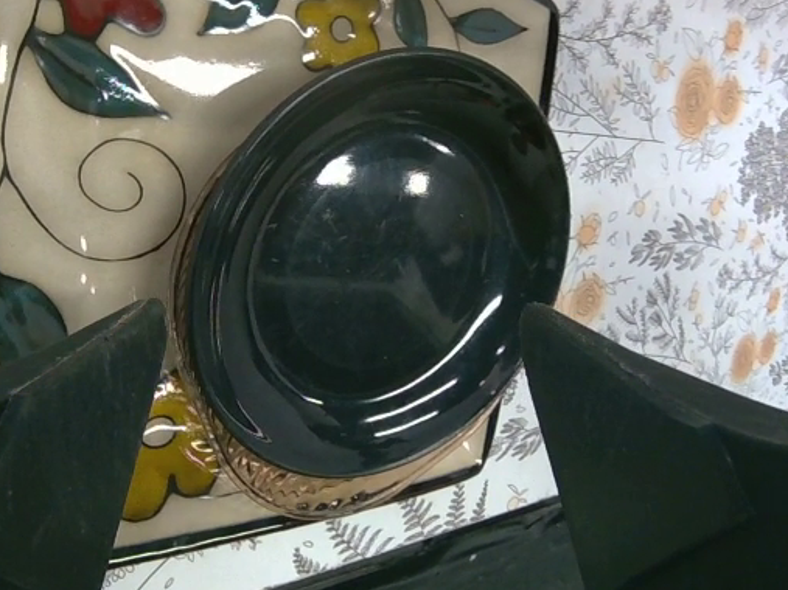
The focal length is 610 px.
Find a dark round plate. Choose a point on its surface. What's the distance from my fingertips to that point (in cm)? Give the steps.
Where the fingertips would meet: pixel (341, 318), depth: about 14.9 cm
Dark round plate: pixel (381, 230), depth: about 20.0 cm
Forward = object depth - fingertip depth = 20.0 - 14.9 = 5.1 cm
Right of the fingertips: about 1.3 cm
Down from the fingertips: about -2.3 cm
Straight-line distance = sqrt(forward^2 + right^2 + down^2) = sqrt(5.1^2 + 1.3^2 + (-2.3)^2) = 5.7 cm
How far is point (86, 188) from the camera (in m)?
0.168
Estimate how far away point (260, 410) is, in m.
0.189
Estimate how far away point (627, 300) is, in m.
0.353
